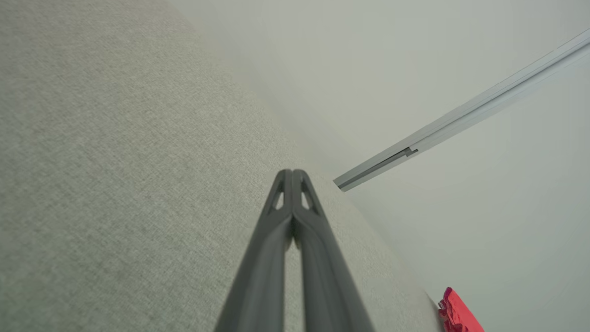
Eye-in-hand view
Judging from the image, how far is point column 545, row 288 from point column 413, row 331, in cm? Best guess: 85.7 cm.
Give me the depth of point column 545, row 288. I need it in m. Roughly 0.830 m.
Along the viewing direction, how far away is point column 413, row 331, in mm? It's about 385 mm away.
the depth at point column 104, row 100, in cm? I'd estimate 18.9 cm.
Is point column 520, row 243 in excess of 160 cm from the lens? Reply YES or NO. NO
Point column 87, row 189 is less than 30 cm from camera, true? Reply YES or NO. YES
